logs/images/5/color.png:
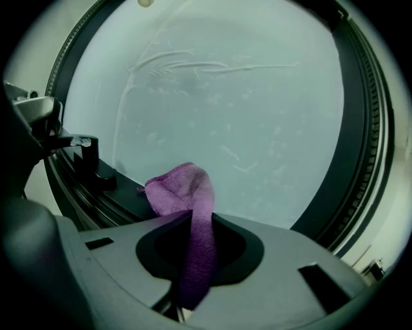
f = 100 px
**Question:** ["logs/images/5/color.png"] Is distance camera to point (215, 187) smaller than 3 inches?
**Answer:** no

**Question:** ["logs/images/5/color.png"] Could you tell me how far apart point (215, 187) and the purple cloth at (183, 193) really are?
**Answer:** ~1.8 inches

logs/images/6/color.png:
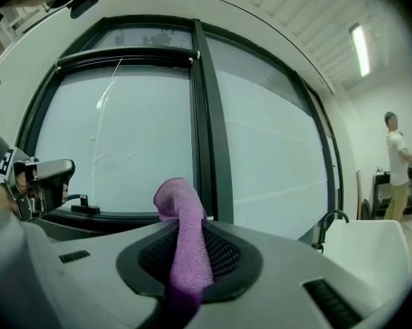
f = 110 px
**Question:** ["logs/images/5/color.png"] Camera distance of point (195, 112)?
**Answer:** 4.6 inches from the camera.

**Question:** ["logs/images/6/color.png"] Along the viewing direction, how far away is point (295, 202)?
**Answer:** That's 24.3 inches.

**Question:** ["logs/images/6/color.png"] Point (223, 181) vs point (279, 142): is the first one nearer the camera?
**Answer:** yes

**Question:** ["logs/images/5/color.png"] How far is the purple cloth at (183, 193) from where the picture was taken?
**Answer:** 4.8 inches.

